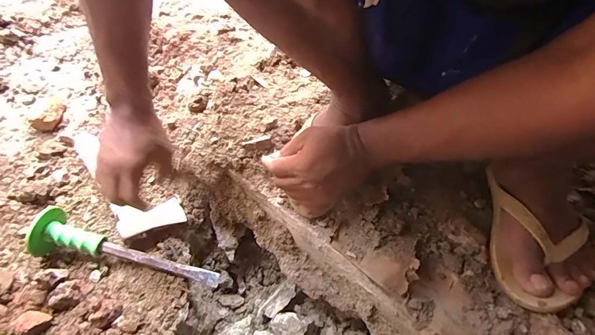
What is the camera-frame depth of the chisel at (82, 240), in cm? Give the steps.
Edge pixels: (26, 238), (220, 273)
Real span parallel to the image plane ≈ 29.6 cm
Span in the image = √((220 - 26)² + (273 - 238)²) = 197 px
Focal length ≈ 360 px
Depth = focal length · real span / span in the image = 360 · 29.6 / 197 = 54.1 cm
